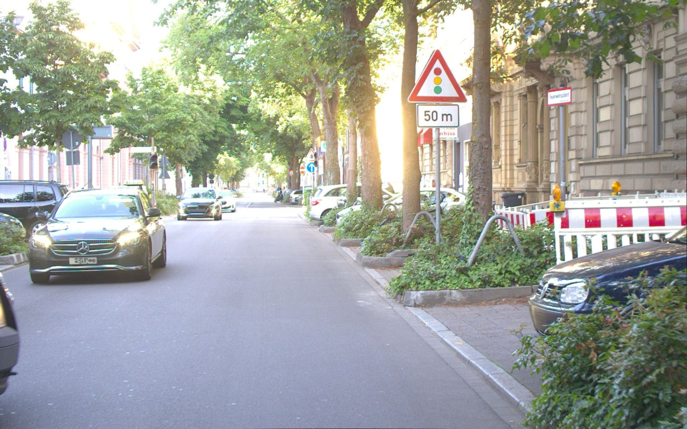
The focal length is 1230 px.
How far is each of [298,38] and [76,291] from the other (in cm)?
2505

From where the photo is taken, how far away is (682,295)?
23.6ft

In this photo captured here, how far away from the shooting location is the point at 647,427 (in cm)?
611

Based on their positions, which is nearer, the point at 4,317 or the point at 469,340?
the point at 4,317

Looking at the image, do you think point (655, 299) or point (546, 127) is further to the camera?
point (546, 127)

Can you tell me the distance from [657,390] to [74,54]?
31.7 m

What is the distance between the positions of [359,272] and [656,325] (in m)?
15.3

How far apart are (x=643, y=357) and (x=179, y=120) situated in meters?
59.0

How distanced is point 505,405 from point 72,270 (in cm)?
1147

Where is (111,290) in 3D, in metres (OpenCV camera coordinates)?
(-3.35, 1.16, 17.83)

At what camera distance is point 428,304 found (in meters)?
15.1

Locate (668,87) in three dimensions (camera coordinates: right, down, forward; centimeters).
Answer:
(707, -264, 2652)

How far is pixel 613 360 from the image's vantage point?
690 centimetres

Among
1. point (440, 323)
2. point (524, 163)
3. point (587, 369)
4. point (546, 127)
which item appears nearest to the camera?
point (587, 369)

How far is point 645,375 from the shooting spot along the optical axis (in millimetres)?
6059

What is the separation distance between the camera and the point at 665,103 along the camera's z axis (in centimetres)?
2654

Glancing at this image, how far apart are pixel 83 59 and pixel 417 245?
1762 centimetres

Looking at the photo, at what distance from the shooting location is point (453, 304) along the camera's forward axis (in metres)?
15.0

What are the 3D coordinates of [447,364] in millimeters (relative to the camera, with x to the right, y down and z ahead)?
(913, 1323, 10575)

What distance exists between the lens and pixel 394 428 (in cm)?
775

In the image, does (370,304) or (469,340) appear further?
(370,304)

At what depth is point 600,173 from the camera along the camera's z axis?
31.0 meters

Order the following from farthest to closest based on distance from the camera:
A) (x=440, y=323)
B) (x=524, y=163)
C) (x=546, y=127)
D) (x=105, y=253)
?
(x=524, y=163) > (x=546, y=127) > (x=105, y=253) > (x=440, y=323)
